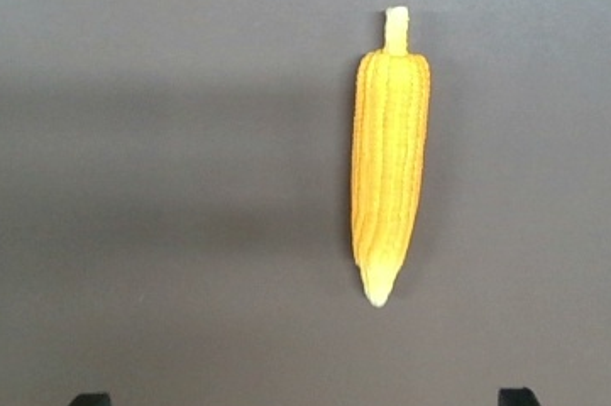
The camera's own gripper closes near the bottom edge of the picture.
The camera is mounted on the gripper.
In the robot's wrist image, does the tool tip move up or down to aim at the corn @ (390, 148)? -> Up.
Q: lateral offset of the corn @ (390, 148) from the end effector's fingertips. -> Right 3.8 centimetres.
